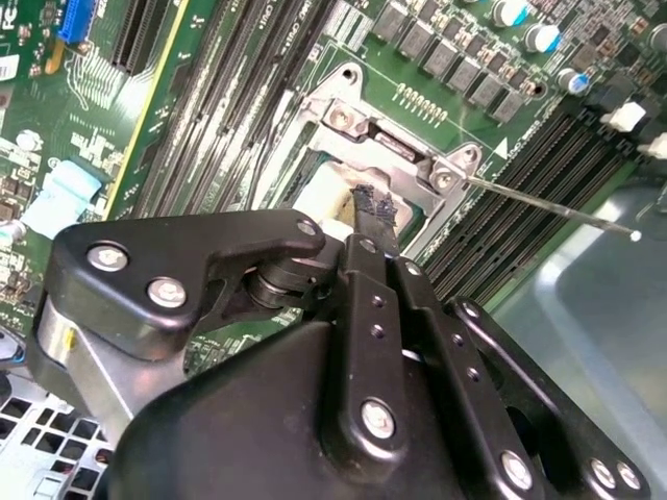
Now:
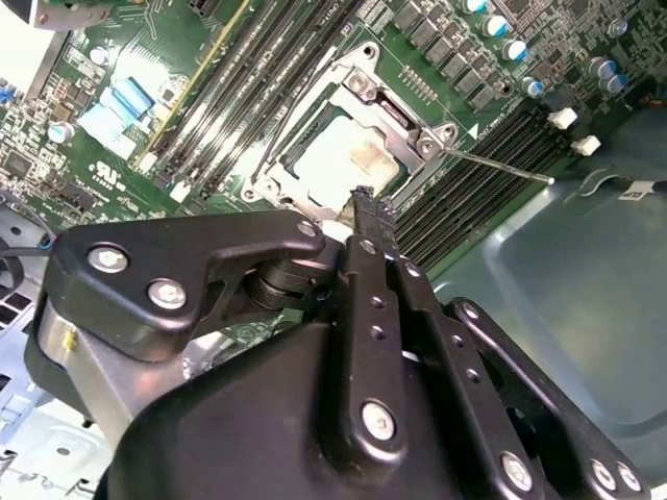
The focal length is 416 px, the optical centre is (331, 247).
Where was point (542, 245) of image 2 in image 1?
[615, 282]
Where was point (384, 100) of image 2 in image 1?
[378, 133]
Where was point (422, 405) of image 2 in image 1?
on the gripper
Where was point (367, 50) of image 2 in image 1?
[347, 74]
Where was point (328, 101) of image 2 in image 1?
[308, 147]
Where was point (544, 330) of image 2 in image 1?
[642, 415]
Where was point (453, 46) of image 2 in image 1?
[459, 48]
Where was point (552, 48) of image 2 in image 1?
[595, 25]
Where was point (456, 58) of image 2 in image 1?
[465, 64]
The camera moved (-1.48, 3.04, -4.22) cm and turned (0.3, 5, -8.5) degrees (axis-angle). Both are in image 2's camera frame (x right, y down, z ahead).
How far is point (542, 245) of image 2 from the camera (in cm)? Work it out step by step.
Same point in image 1: (615, 282)
Lens distortion: small
Corrected for the turn = (615, 282) rotated by (-0.3, -5, 8.5) degrees = (557, 319)
Parallax in y = 319 - 245 = 74 px
Pixels from centre = 319 - 247 = 72 px
Depth = (focal length * move down - pixels from centre * move ahead) / parallax = (416 * 3.04 - 72 * (-4.22)) / 74 = (1264.64 - (-303.84)) / 74 = 1568.48 / 74 = 21.2 cm
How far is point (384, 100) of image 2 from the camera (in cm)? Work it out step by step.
Same point in image 1: (378, 133)
Lens distortion: small
Corrected for the turn = (378, 133) rotated by (-0.3, -5, 8.5) degrees = (358, 142)
Parallax in y = 142 - 100 = 42 px
Pixels from centre = 142 - 247 = -105 px
Depth = (focal length * move down - pixels from centre * move ahead) / parallax = (416 * 3.04 - (-105) * (-4.22)) / 42 = (1264.64 - 443.1) / 42 = 821.54 / 42 = 19.6 cm
